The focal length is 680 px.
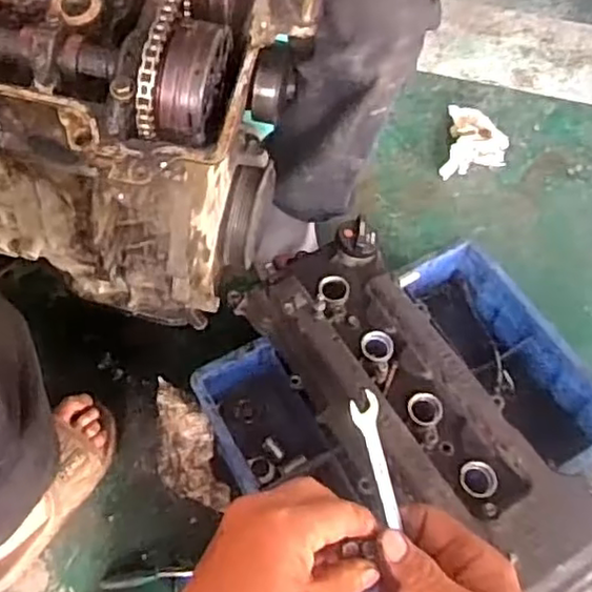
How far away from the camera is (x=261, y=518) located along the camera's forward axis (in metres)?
0.33

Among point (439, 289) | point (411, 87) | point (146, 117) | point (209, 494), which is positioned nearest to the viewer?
point (146, 117)

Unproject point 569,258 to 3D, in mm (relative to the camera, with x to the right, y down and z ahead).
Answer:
(407, -58, 1072)

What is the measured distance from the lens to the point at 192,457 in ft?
2.84

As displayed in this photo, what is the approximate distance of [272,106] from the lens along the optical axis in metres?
0.72

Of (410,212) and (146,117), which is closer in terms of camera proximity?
(146,117)

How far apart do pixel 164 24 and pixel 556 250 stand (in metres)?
0.80

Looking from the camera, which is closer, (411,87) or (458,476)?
(458,476)

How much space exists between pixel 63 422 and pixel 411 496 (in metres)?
0.42

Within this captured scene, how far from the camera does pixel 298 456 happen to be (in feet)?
2.86

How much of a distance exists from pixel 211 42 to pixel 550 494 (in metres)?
0.56

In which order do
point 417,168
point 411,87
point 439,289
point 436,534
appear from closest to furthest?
point 436,534 → point 439,289 → point 417,168 → point 411,87

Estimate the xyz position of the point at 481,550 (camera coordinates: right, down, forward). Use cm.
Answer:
(9.6, 13.4, 37.7)

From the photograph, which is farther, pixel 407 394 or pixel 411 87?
pixel 411 87

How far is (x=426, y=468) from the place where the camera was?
71.4cm

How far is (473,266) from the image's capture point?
967 millimetres

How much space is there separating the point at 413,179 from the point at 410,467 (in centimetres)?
55.4

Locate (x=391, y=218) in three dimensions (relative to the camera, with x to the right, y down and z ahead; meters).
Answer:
(0.146, -0.121, 1.073)

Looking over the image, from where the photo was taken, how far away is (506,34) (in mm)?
1314

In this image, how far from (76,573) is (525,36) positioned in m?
1.18

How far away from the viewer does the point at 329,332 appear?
776 mm

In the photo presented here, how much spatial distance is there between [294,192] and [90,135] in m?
0.42

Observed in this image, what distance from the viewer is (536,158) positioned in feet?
3.84
